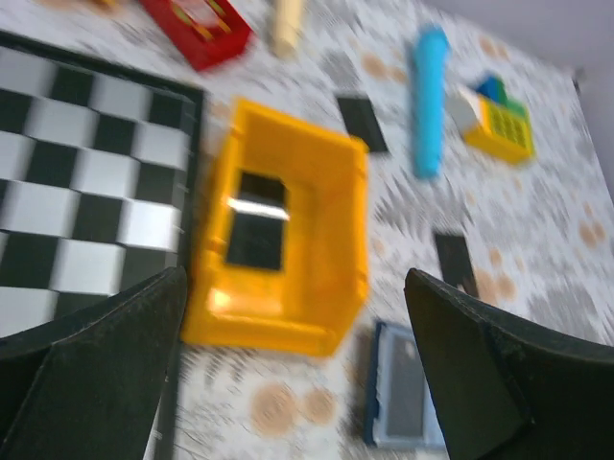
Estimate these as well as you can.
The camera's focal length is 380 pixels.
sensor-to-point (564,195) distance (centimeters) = 59.2
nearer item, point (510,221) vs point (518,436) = point (518,436)
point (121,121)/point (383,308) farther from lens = point (383,308)
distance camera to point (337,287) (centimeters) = 29.8
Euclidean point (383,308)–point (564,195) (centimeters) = 42.5
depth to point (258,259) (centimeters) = 32.5
